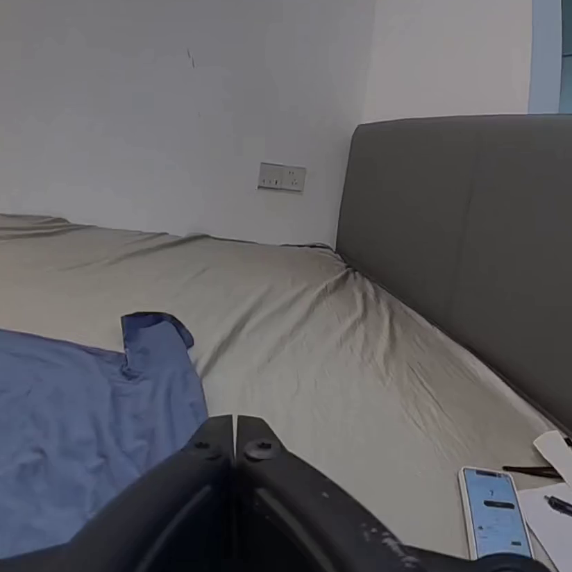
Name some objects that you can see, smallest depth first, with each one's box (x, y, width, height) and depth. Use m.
1. smartphone: [459, 467, 73, 93], 0.299 m
2. white wall socket: [258, 162, 48, 31], 1.457 m

